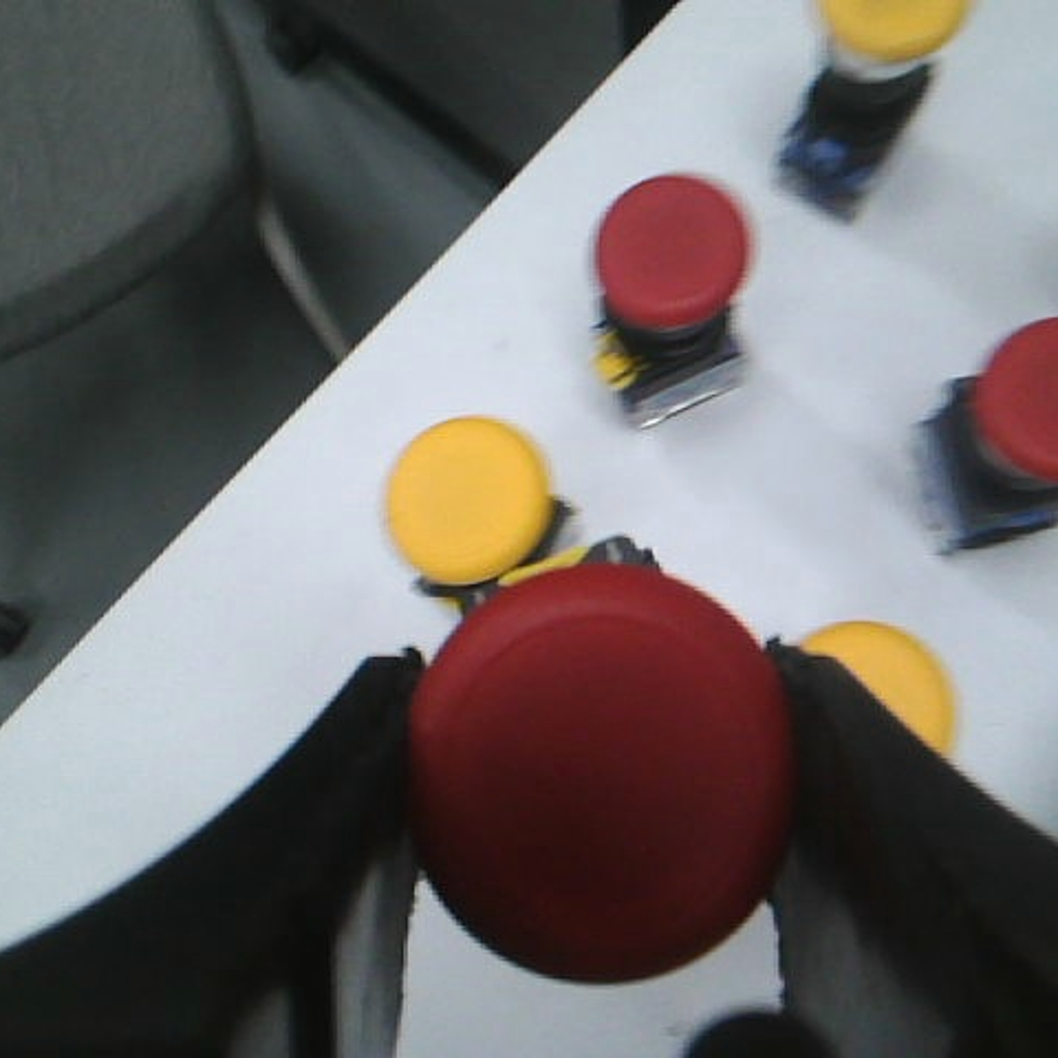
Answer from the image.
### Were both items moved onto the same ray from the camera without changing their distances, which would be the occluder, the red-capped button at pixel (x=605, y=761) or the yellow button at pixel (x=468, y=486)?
the red-capped button

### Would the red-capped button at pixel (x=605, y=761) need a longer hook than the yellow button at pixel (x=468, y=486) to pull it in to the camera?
no

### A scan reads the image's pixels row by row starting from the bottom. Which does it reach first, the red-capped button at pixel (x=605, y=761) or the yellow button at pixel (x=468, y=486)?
the red-capped button

